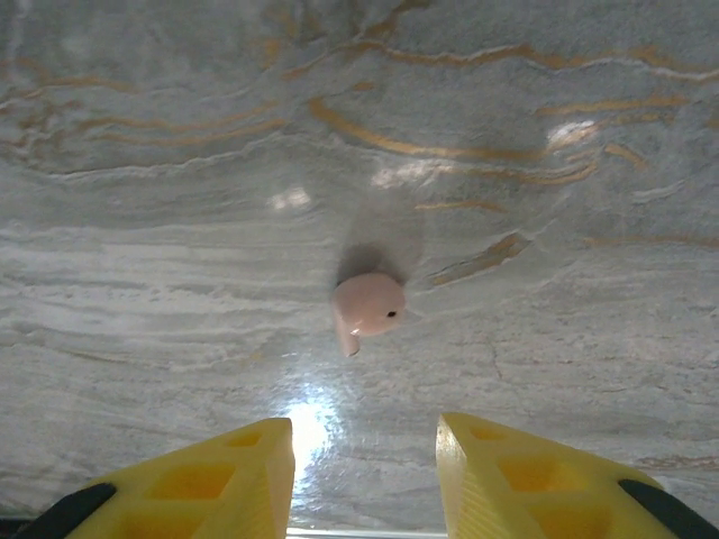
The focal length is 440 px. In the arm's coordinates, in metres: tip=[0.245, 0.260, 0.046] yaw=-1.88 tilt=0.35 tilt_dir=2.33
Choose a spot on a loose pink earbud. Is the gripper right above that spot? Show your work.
Loose pink earbud: at (365, 307)
Going straight down, the gripper lands at: (385, 317)
Gap right in the picture ≈ -0.004 m
Gap up in the picture ≈ 0.016 m
Picture right, in the arm's axes = (cos(yaw), sin(yaw)) = (cos(-1.88), sin(-1.88)) = (-0.304, -0.953)
Picture up, in the arm's axes = (-sin(yaw), cos(yaw)) = (0.953, -0.304)
Move = gap right × picture right + gap up × picture up = -0.004 × (-0.304, -0.953) + 0.016 × (0.953, -0.304) = (0.016, -0.001) m
Goal = tip + move = (0.245, 0.260) + (0.016, -0.001) = (0.261, 0.259) m
Distance to move = √(0.016² + (-0.001)²) = 0.016 m
Lined up (within 0.02 m)? 0.016 < 0.02, so yes
